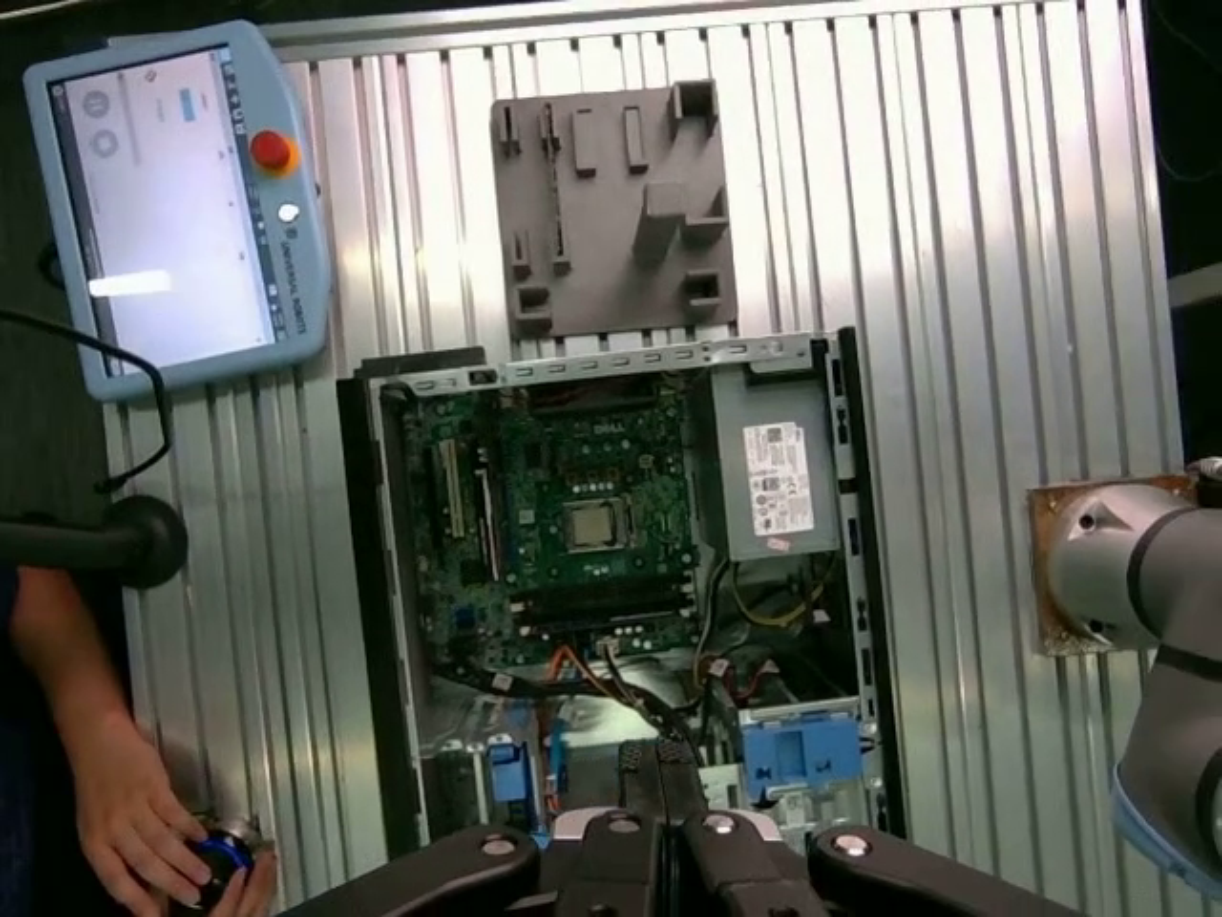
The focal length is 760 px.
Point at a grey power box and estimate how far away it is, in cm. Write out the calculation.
Location: (766, 472)
Edge pixels: (758, 373), (771, 556)
Size in pixels = √((771 − 758)² + (556 − 373)²) = 183 px
True size ≈ 13.0 cm
Depth = focal length × true size ÷ size in pixels = 760 × 13.0 ÷ 183 = 54.0 cm
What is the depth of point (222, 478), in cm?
68.2
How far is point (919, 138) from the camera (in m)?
0.701
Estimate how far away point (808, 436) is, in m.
0.537
